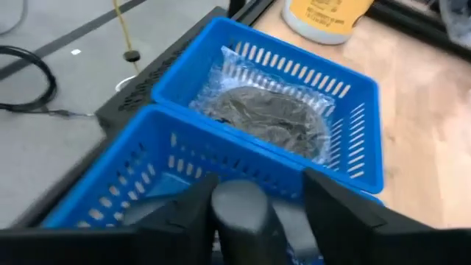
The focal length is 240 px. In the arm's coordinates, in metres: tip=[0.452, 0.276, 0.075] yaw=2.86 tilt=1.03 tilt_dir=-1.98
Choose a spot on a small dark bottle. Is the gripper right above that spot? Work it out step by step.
Small dark bottle: pixel (239, 213)
Going straight down, the gripper lands at: (230, 224)
Error right in the image ~ -0.013 m (as if seen from straight overhead; perspective puts the point's pixel right of the landing spot)
Error up in the image ~ -0.026 m (as if seen from straight overhead; perspective puts the point's pixel above the landing spot)
Image right, in the arm's axes = (cos(yaw), sin(yaw)) = (cos(2.86), sin(2.86)) = (-0.961, 0.278)
Image up, in the arm's axes = (-sin(yaw), cos(yaw)) = (-0.278, -0.961)
Move = error right * image right + error up * image up = -0.013 * (-0.961, 0.278) + (-0.026) * (-0.278, -0.961) = (0.020, 0.021) m
New position = tip + move = (0.452, 0.276) + (0.020, 0.021) = (0.472, 0.297) m
Distance to move = sqrt(0.020**2 + 0.021**2) = 0.029 m
Lined up (within 0.02 m)? 0.029 >= 0.02, so no
